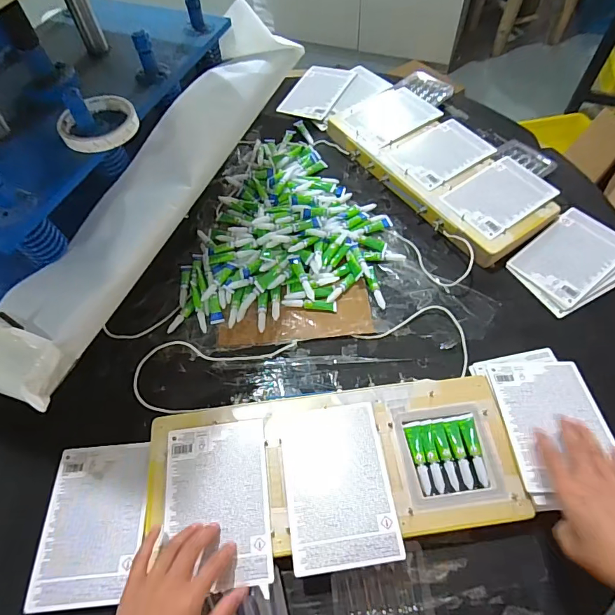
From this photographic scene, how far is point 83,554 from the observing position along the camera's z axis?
1.515ft

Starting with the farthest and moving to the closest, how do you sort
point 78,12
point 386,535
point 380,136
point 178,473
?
point 380,136 > point 78,12 > point 178,473 > point 386,535

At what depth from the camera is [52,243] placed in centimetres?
48.2

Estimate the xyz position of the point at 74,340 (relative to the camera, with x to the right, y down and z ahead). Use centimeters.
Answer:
(-25.6, 3.7, 45.6)

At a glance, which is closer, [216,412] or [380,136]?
[216,412]

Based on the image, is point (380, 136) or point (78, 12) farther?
point (380, 136)

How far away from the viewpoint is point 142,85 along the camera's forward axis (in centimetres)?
56.1

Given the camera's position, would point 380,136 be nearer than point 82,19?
No

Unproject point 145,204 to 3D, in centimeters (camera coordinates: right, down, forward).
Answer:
(-20.4, -12.9, 52.2)

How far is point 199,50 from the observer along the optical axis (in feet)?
2.026

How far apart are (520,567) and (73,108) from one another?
722 mm

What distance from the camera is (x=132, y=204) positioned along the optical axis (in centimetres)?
51.7

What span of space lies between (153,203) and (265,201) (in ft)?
0.814

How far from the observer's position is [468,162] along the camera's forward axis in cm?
73.2

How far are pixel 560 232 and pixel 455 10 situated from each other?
6.472ft

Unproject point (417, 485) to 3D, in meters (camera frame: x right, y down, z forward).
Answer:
(0.125, 0.204, 0.475)

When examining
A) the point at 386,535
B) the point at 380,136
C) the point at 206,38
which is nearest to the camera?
the point at 386,535

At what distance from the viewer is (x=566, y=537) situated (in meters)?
0.384

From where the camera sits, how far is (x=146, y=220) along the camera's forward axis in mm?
519

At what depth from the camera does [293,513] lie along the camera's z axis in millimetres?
453

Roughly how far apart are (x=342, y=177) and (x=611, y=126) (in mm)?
1090

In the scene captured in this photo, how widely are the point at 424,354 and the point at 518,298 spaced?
0.600 ft

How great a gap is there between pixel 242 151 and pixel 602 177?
1.240 metres
